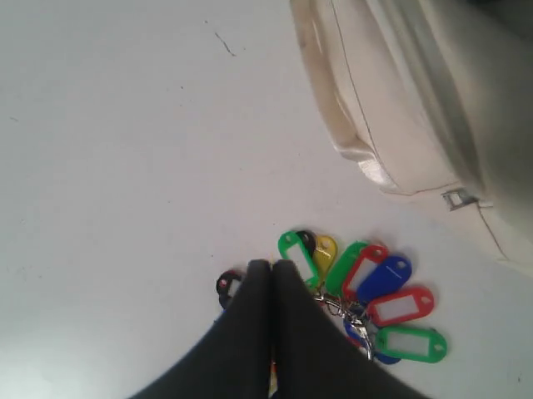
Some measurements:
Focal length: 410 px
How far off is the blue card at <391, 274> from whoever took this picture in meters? The z-distance from the camera to the blue card at <391, 274> is 0.296 m.
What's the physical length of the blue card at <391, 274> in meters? The overall length of the blue card at <391, 274> works out to 0.046 m.
